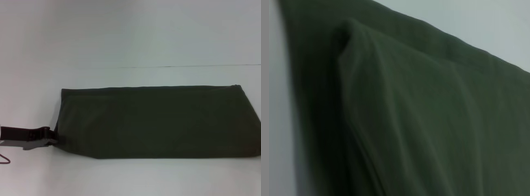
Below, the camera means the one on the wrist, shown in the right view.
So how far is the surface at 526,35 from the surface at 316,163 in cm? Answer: Around 40.5 centimeters
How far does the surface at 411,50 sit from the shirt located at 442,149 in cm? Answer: Around 7.6 centimeters
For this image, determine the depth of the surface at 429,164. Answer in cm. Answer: Around 26.0 centimeters
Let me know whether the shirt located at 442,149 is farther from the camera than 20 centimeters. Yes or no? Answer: Yes
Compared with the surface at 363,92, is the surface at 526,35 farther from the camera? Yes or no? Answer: Yes
